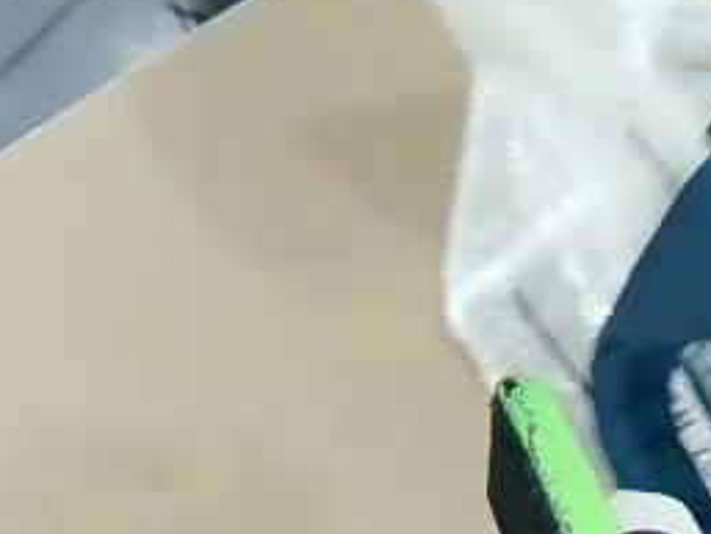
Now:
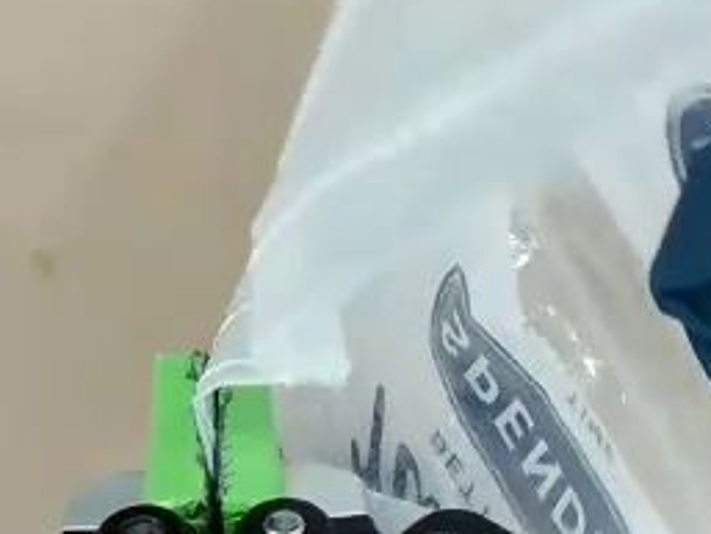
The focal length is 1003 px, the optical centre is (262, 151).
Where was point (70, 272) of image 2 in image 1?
[176, 472]
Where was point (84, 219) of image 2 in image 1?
[184, 427]
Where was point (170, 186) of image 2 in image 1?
[253, 392]
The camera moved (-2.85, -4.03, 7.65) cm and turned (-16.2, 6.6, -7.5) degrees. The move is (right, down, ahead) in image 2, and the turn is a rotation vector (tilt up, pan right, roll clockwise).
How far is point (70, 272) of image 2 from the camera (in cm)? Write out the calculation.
In image 1: (176, 472)
Lens distortion: too large to triangulate
Depth by eye: about 40.7 cm
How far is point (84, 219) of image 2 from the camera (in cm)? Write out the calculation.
In image 1: (184, 427)
Lens distortion: too large to triangulate
Depth by eye: about 40.8 cm
